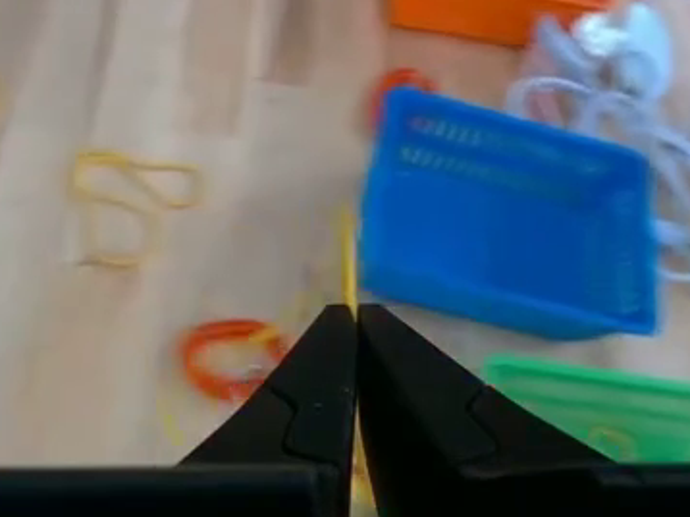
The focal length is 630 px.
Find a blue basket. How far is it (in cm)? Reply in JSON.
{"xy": [509, 245], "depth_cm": 37.7}
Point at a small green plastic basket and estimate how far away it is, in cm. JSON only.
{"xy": [646, 419], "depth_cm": 31.7}
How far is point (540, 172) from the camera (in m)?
0.376
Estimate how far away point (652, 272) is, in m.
0.317
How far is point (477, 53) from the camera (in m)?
0.452
